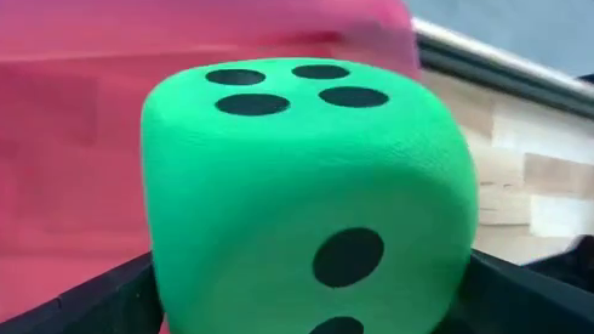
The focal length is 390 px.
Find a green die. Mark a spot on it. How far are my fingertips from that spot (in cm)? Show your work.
Where the fingertips would meet: pixel (315, 263), depth ≈ 11.0 cm
Green die: pixel (313, 209), depth ≈ 7.2 cm
Forward = object depth - fingertip depth = 7.2 - 11.0 = -3.8 cm
Right of the fingertips ≈ -0.4 cm
Down from the fingertips ≈ -1.6 cm
Total distance = √(forward² + right² + down²) = √((-3.8)² + (-0.4)² + (-1.6)²) = 4.1 cm
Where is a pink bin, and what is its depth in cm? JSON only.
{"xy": [29, 57], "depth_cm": 20.2}
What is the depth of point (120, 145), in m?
0.224
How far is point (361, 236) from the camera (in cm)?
7.9
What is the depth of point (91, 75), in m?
0.217
